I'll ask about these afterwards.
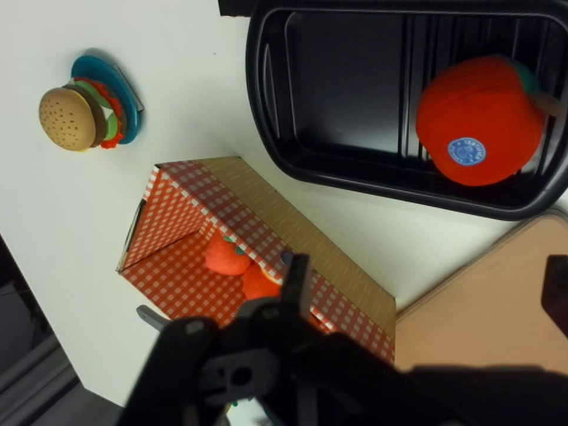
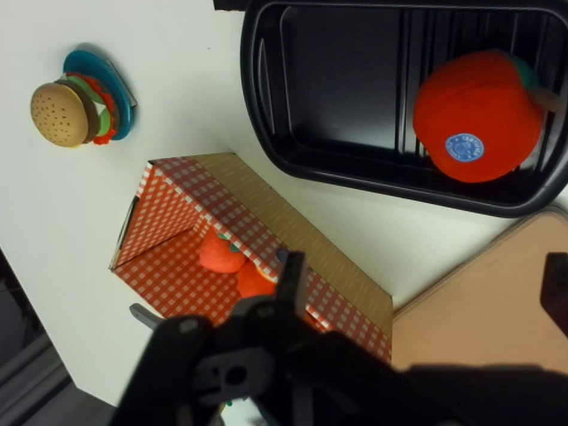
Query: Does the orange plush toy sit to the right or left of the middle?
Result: right
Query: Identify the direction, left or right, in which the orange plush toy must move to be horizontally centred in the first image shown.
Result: left
